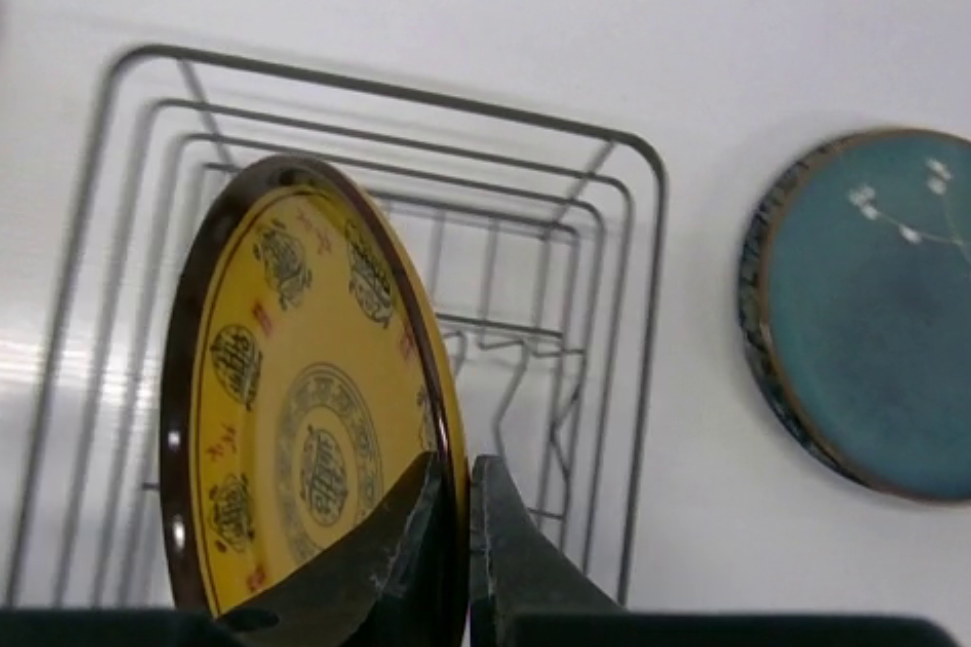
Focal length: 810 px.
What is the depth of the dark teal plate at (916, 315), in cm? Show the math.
Actual span ≈ 21.4 cm
Edge pixels: (917, 130), (917, 498)
Span in the image = 498 - 130 = 368 px
Depth = focal length · actual span / span in the image = 810 · 21.4 / 368 = 47.1 cm
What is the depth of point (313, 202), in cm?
18.2
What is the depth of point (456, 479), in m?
0.134
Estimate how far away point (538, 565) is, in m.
0.091
